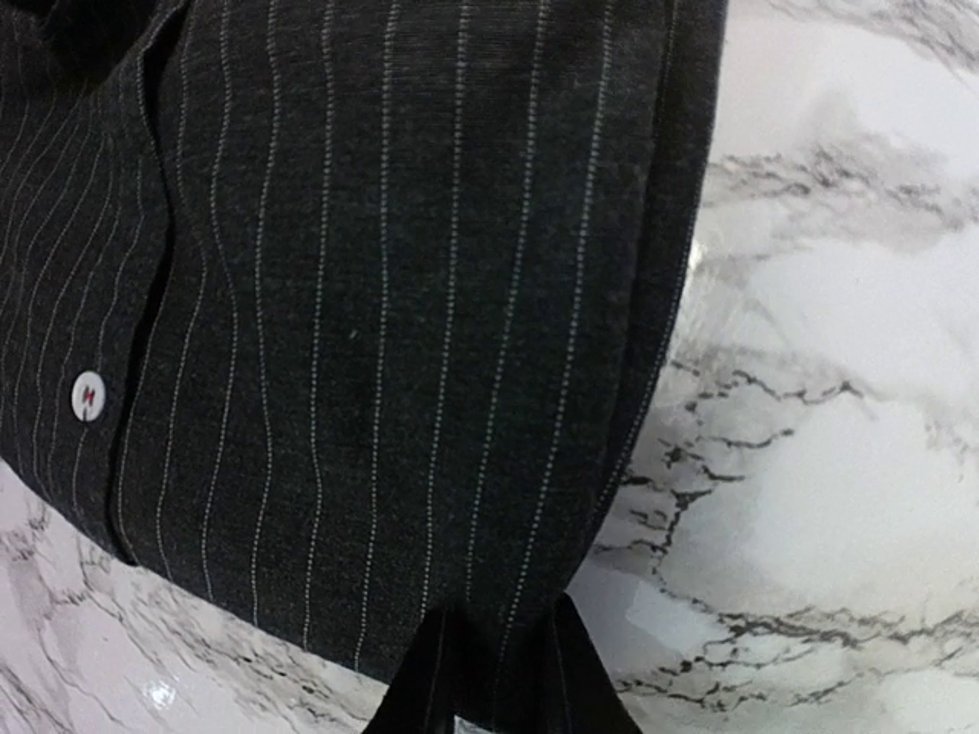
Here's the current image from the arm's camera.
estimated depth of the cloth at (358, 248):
10.1 centimetres
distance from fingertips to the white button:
12.1 centimetres
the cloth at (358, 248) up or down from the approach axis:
up
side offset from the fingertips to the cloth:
left: 2.4 centimetres
